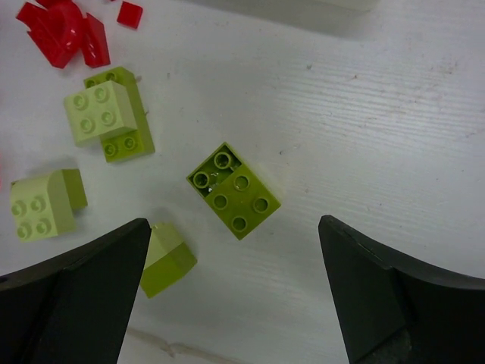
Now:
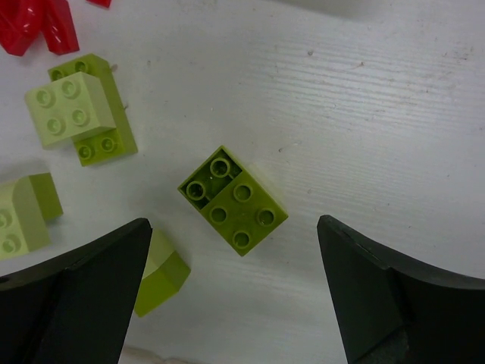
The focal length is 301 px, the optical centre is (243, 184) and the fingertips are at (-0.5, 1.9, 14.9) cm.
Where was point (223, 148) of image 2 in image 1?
[226, 144]
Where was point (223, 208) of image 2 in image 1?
[224, 195]
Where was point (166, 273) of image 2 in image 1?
[174, 258]
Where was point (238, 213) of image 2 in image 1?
[237, 200]
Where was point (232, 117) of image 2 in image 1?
[238, 122]
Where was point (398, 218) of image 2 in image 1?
[390, 218]
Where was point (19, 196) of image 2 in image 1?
[52, 186]
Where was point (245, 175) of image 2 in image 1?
[244, 168]
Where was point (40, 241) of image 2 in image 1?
[67, 227]
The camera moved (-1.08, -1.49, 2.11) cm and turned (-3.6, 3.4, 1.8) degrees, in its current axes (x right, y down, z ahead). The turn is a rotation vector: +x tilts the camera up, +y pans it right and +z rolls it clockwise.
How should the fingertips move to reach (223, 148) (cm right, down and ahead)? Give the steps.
Same point in image 1: (226, 144)
Lens distortion: small
Without the rotation = (226, 144) rotated by (3.6, -3.4, -1.8) degrees = (206, 125)
Disparity in y = 125 - 148 = -23 px
Pixels from centre = 125 - 184 = -59 px
Depth = (focal length * move down - pixels from centre * move ahead) / disparity = (301 * (-1.49) - (-59) * 2.11) / (-23) = (-448.49 - (-124.49)) / (-23) = -324 / (-23) = 14.1 cm
Right of the camera = (x - centre x) * depth / focal length = (223 - 243) * 14.1 / 301 = -0.9 cm
Down from the camera = (y - centre y) * depth / focal length = (148 - 184) * 14.1 / 301 = -1.7 cm
From the fingertips = (right, down, depth) - fingertips = (-0.9, -1.7, 14.1) - (-0.5, 1.9, 14.9) = (-0.4, -3.6, -0.8) cm
Between the fingers? no
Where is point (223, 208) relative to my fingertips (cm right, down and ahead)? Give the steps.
Same point in image 1: (224, 195)
Lens distortion: small
Without the rotation = (224, 195) rotated by (3.6, -3.4, -1.8) degrees = (206, 177)
Disparity in y = 177 - 208 = -31 px
Pixels from centre = 177 - 184 = -7 px
Depth = (focal length * move down - pixels from centre * move ahead) / disparity = (301 * (-1.49) - (-7) * 2.11) / (-31) = (-448.49 - (-14.77)) / (-31) = -433.72 / (-31) = 14.0 cm
Right of the camera = (x - centre x) * depth / focal length = (223 - 243) * 14.0 / 301 = -0.9 cm
Down from the camera = (y - centre y) * depth / focal length = (208 - 184) * 14.0 / 301 = 1.1 cm
From the fingertips = (right, down, depth) - fingertips = (-0.9, 1.1, 14.0) - (-0.5, 1.9, 14.9) = (-0.4, -0.8, -0.9) cm
Between the fingers? maybe
